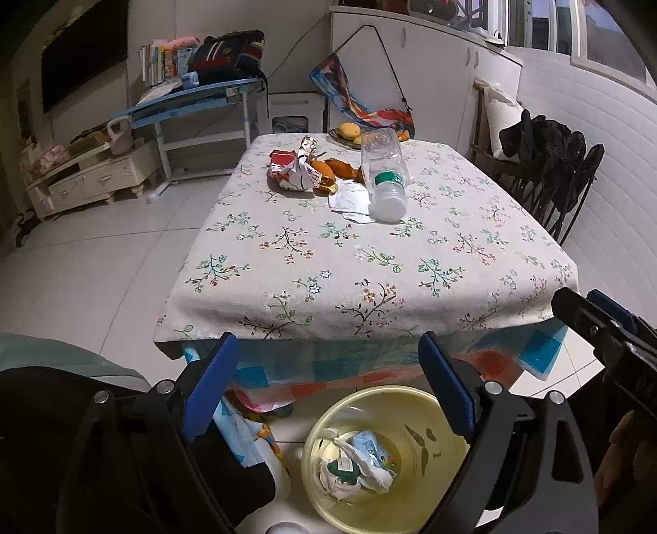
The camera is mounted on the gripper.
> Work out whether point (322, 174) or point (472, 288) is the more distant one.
point (322, 174)
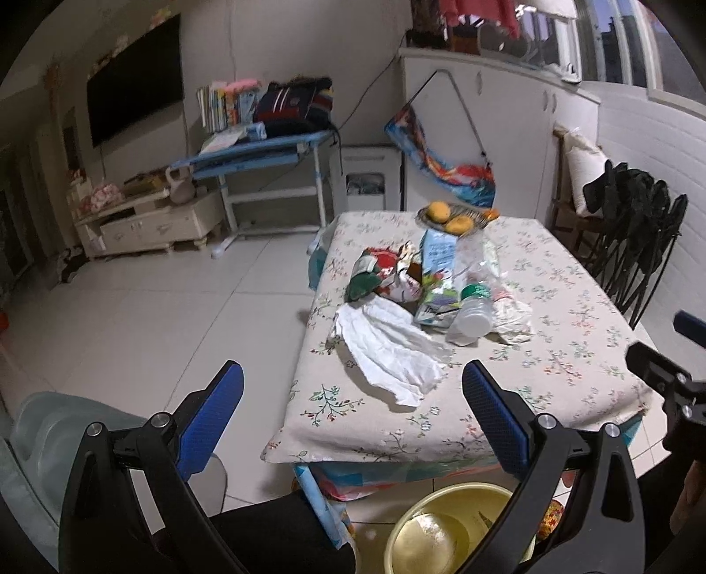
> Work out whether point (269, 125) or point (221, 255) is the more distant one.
point (221, 255)
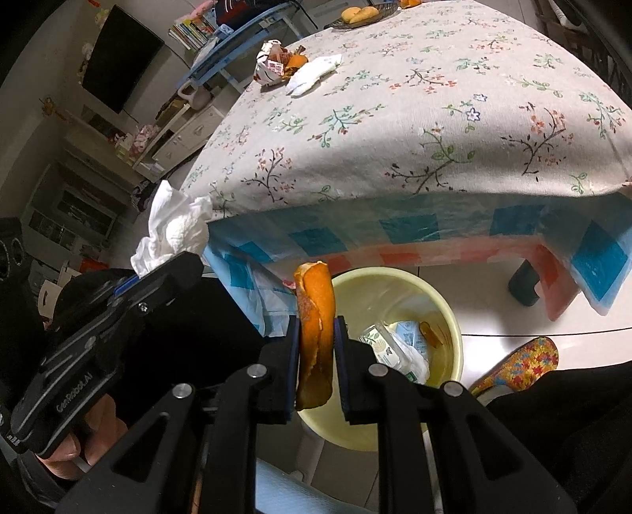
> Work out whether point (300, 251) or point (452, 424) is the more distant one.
point (300, 251)
